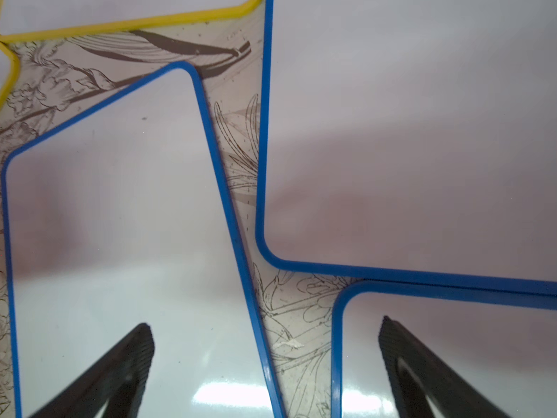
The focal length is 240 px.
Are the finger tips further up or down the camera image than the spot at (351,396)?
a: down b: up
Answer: b
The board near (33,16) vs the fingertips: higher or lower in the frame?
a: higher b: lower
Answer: a
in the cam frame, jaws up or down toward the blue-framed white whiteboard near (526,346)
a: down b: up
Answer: a
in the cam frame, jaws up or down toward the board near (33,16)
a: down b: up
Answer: b
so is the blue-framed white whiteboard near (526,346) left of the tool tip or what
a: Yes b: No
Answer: b
